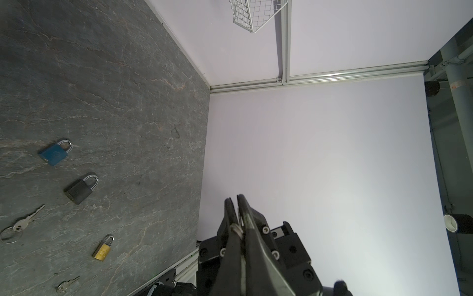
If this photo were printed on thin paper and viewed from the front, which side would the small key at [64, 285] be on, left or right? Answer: left
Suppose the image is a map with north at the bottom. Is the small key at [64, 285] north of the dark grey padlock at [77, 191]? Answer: yes
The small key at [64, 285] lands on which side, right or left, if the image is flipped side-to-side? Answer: right
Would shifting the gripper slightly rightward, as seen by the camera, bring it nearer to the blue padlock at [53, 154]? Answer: no
